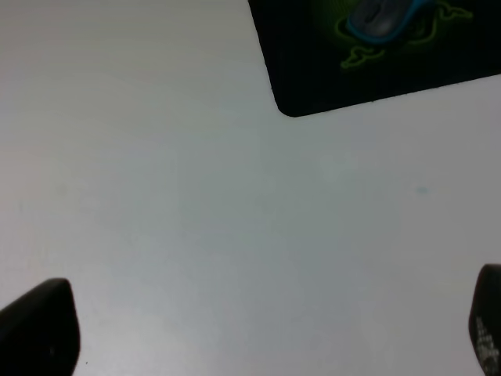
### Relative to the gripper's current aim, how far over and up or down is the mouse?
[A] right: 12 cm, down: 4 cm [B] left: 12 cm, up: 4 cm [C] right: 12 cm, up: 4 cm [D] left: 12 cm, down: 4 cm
[C] right: 12 cm, up: 4 cm

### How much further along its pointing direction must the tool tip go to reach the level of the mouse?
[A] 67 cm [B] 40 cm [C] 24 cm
[B] 40 cm

